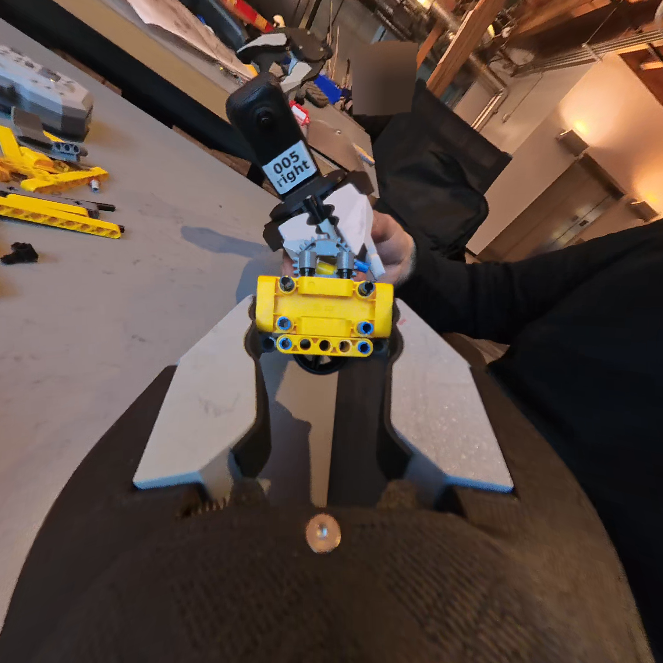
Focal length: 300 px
What's the range from the camera to the point at <591, 48>? (Unit: m)
3.481 m

Say whether the point at <336, 56> is located less than 12 m from the camera that shot this. (yes/no)
yes

The point at <628, 153> or the point at <101, 153>, farther from camera?
the point at <628, 153>

Is the separation between the point at <21, 158> and the camera under 0.09 m? (yes/no)
no

Please report the distance between the lens and the point at <8, 188>. (Unit: m)
0.182 m

